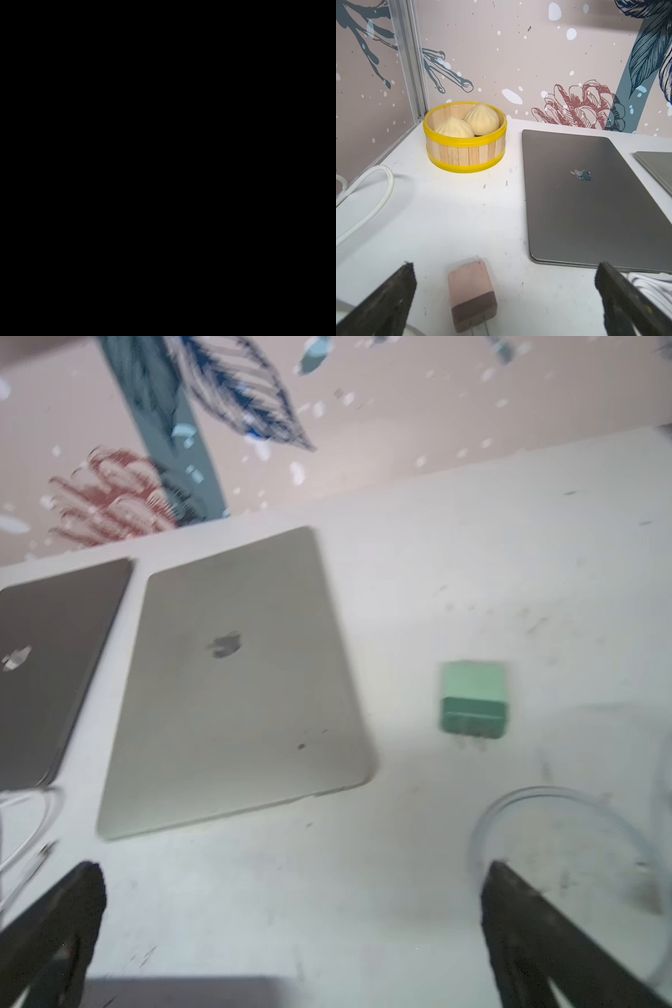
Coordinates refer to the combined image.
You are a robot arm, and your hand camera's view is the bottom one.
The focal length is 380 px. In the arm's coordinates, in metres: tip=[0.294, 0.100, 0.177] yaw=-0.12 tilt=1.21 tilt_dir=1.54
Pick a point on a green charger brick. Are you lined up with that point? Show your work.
Green charger brick: pixel (471, 698)
Spot straight below the gripper: (354, 968)
Error right in the picture ≈ 0.100 m
Error up in the picture ≈ 0.137 m
Picture right, in the arm's axes = (cos(yaw), sin(yaw)) = (cos(-0.12), sin(-0.12)) = (0.993, -0.120)
Picture up, in the arm's axes = (-sin(yaw), cos(yaw)) = (0.120, 0.993)
Move = error right · picture right + error up · picture up = 0.100 · (0.993, -0.120) + 0.137 · (0.120, 0.993) = (0.116, 0.124) m
Goal = tip + move = (0.294, 0.100) + (0.116, 0.124) = (0.410, 0.224) m
Length of the move = √(0.116² + 0.124²) = 0.170 m
Lined up (within 0.02 m)? 0.170 ≥ 0.02, so no
